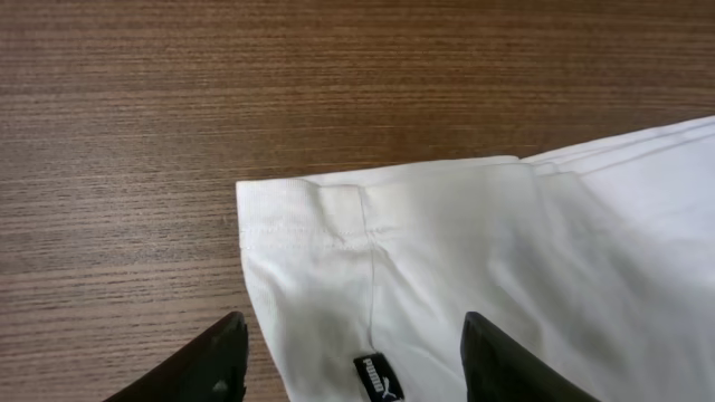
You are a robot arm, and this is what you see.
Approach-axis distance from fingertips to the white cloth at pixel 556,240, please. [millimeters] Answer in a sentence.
Looking down the gripper's axis, the fingertips are behind the white cloth at pixel 556,240 by 55 millimeters.
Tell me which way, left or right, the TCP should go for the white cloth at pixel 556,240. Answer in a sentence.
Relative to the end effector, the white cloth at pixel 556,240 falls on the right.
